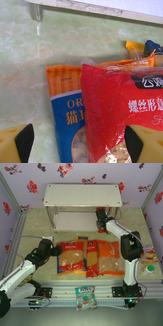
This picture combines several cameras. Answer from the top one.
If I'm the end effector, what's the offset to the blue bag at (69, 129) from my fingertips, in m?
0.012 m to the left, 0.061 m down, 0.047 m forward

